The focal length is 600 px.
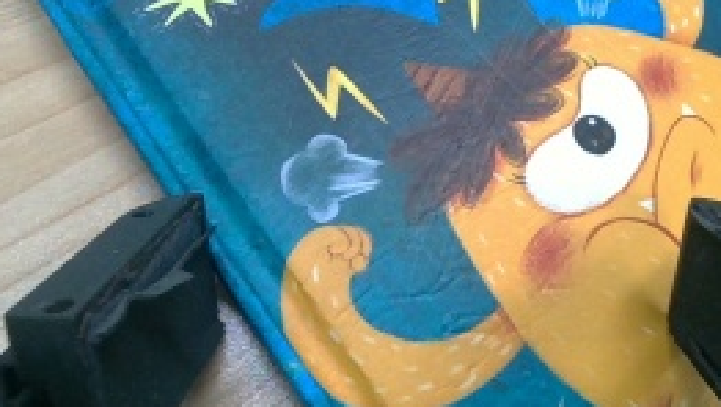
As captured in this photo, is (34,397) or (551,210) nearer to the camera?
(34,397)

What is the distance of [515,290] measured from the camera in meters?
0.093

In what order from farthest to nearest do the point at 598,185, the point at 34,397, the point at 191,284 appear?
1. the point at 598,185
2. the point at 191,284
3. the point at 34,397

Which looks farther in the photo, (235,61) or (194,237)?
(235,61)

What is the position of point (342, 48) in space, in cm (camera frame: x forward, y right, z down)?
(11.2, -0.3, -2.8)

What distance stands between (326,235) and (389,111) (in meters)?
0.027

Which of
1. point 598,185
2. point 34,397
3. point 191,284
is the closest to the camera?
point 34,397

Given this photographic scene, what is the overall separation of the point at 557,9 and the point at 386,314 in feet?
0.251

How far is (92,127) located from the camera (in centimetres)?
11.7

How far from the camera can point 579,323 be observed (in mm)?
92

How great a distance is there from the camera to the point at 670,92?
0.115m

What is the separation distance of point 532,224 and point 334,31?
5.1cm

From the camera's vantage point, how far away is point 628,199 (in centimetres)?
10.2

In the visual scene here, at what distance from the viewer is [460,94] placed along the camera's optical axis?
110 millimetres

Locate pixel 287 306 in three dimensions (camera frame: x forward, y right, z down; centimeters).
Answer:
(9.0, -1.1, 1.6)

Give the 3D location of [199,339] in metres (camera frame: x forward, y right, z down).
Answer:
(0.085, -0.022, 0.019)

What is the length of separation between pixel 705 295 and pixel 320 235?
58 millimetres

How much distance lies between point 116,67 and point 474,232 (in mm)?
75

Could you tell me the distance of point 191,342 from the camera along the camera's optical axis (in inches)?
3.22

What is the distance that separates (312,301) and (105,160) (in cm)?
5.1

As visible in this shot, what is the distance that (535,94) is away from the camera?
0.364 ft

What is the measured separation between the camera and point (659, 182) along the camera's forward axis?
0.104m

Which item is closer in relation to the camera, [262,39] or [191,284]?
[191,284]
